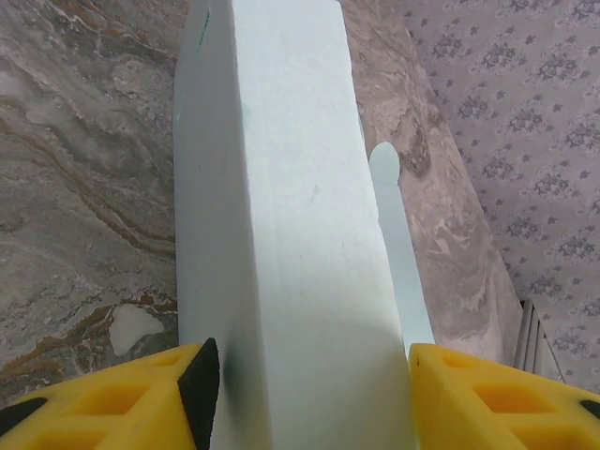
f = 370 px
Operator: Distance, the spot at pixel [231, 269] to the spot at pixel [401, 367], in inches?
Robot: They're about 1.9 in apart.
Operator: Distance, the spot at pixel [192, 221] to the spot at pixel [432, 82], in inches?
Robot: They're about 25.3 in apart.
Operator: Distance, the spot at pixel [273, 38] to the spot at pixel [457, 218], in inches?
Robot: They're about 17.8 in apart.
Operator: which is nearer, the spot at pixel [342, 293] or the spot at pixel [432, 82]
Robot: The spot at pixel [342, 293] is the nearer one.
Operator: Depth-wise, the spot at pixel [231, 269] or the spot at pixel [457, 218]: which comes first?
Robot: I'd say the spot at pixel [231, 269].
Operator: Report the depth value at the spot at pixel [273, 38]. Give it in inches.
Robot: Roughly 4.0 in from the viewpoint.
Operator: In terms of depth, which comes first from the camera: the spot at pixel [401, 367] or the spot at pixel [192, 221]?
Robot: Looks like the spot at pixel [401, 367].
